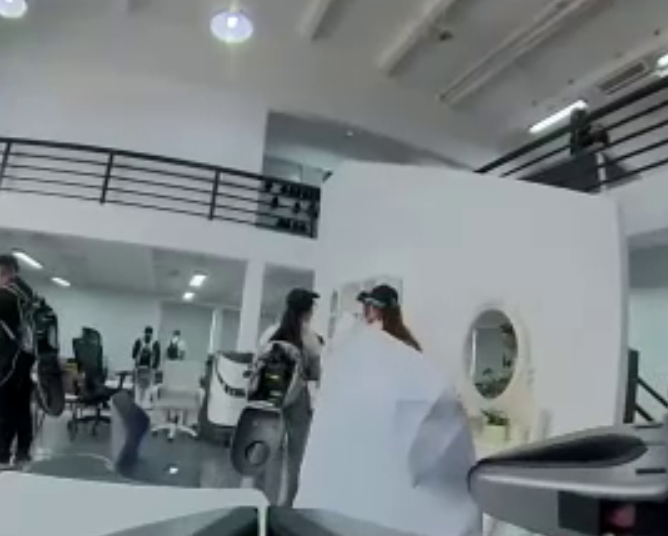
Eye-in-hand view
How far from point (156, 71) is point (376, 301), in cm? Estimated: 613 cm.
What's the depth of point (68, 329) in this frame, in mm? About 6416 mm.
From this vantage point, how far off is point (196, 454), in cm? Somewhere near 378 cm.
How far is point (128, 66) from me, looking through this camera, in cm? Approximately 574 cm.
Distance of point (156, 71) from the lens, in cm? I'd estimate 593 cm.
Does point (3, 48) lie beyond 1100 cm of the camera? nope
